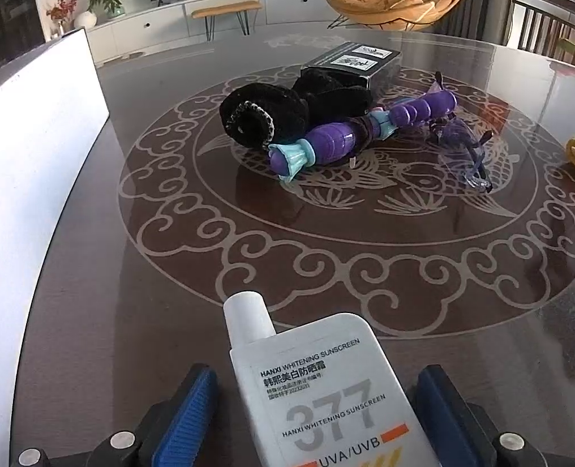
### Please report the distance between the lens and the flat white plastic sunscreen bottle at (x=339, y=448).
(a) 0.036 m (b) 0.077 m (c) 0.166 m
(b) 0.077 m

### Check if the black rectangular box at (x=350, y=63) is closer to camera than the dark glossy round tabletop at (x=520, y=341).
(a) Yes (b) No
(b) No

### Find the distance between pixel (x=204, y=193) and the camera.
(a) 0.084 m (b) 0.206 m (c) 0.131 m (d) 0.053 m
(b) 0.206 m

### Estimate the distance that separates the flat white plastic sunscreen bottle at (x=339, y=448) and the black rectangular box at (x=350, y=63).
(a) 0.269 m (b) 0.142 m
(a) 0.269 m

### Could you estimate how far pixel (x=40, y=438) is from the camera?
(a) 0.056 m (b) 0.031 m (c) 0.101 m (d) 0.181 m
(c) 0.101 m

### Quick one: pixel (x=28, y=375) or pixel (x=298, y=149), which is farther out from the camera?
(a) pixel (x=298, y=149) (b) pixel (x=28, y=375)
(a) pixel (x=298, y=149)

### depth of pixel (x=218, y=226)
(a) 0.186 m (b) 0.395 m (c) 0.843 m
(a) 0.186 m

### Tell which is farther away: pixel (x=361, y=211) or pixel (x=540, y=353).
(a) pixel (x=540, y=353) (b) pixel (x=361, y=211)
(b) pixel (x=361, y=211)

